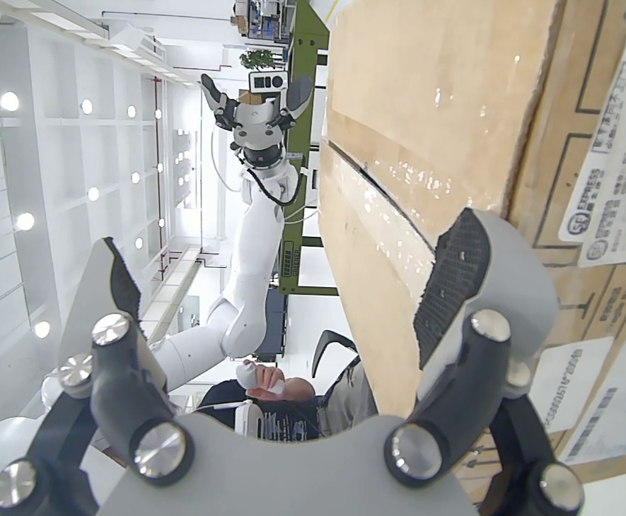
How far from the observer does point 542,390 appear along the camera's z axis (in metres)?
0.123

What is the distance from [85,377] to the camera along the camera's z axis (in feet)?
0.252

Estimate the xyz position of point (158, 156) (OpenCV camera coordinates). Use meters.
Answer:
(-3.269, -2.105, 6.728)

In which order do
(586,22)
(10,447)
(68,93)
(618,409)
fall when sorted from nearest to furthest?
(586,22) < (618,409) < (10,447) < (68,93)

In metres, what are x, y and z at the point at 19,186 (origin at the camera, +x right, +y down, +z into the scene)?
(-3.879, -0.920, 4.106)

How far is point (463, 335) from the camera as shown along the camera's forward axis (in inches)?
3.04

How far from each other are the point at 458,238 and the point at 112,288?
0.099m

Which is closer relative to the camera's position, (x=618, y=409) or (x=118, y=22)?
(x=618, y=409)

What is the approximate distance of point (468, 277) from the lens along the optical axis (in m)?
0.084

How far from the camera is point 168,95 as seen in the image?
20.893ft

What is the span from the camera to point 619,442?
14.6 centimetres

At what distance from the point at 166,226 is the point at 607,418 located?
25.167ft

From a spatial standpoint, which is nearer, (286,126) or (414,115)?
(414,115)

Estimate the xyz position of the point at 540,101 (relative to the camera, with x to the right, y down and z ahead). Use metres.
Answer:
(0.059, -0.040, 0.081)

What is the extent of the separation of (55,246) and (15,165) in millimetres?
1209

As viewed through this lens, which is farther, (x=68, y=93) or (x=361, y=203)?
(x=68, y=93)

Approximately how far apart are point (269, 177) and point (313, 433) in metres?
0.697

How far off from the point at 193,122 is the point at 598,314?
289.89 inches

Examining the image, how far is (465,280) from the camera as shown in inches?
3.32

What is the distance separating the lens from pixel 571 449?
14.3 centimetres

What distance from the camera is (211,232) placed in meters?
6.966

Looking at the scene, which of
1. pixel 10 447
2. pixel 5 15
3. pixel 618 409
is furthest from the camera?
pixel 5 15

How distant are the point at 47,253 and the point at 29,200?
75.2 cm
